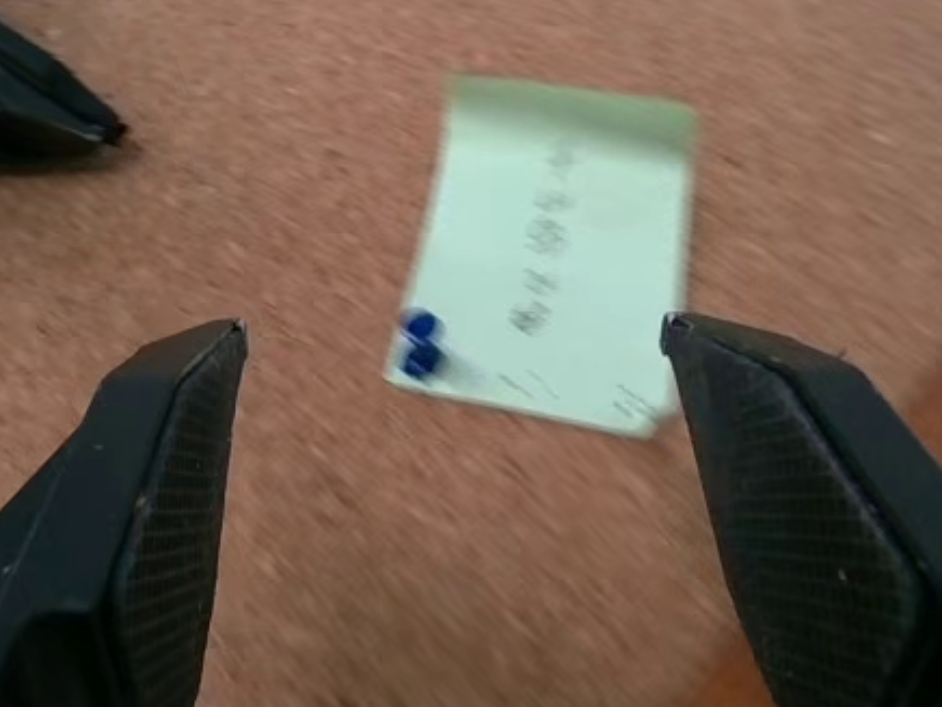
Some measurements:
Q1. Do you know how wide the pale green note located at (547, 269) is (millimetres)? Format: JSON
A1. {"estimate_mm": 57}

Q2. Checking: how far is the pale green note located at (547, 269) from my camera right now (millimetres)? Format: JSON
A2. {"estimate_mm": 184}

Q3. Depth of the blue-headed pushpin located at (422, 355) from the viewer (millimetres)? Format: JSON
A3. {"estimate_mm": 168}

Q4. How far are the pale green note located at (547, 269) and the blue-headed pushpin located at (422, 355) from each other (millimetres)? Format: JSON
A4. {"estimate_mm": 37}

